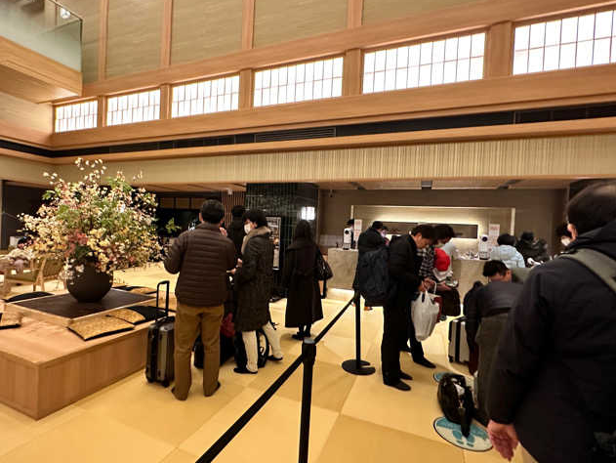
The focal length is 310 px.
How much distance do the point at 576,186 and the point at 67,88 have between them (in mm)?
11320

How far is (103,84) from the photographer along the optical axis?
23.8 feet

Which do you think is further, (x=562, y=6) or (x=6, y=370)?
(x=562, y=6)

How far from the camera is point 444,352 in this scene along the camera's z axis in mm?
4188

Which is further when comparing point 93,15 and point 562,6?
point 93,15

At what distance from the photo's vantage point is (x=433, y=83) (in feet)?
16.7

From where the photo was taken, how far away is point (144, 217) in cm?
339

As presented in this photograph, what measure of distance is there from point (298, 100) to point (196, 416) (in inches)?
204

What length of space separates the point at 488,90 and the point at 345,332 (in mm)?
3929

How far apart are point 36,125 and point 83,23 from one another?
3.00 meters

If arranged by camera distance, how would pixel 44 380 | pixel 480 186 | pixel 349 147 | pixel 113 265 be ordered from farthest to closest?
pixel 480 186 → pixel 349 147 → pixel 113 265 → pixel 44 380

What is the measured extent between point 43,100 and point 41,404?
8.71 meters

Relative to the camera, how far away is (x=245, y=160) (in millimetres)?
5920

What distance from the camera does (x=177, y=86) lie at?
6.70 metres

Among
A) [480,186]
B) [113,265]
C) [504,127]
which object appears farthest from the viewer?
[480,186]

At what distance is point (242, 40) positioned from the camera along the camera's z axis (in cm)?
618

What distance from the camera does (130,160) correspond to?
22.7ft

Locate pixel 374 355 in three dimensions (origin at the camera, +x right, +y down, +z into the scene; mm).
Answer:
(807, 1536, 3927)

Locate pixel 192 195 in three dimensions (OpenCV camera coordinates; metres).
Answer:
(-4.56, -1.40, 11.91)

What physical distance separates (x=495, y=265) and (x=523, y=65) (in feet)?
11.0

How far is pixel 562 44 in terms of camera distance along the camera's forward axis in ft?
14.7

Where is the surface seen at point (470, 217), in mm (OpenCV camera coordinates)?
(4087, -365, 8209)

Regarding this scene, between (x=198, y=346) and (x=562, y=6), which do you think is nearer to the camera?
(x=198, y=346)
